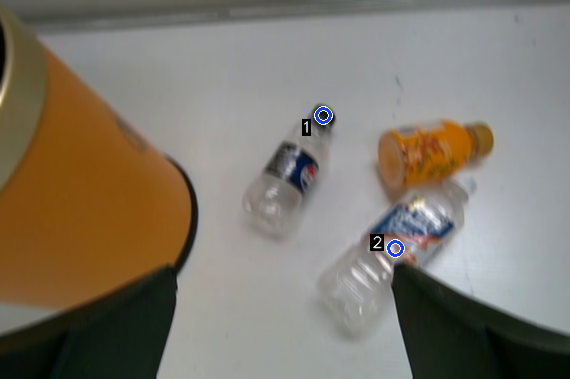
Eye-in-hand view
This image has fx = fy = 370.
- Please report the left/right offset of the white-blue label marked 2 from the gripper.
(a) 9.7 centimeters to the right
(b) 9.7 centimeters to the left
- a
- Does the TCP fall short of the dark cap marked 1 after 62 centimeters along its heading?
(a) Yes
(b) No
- b
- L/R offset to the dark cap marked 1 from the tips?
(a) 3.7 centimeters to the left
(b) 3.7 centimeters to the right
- b
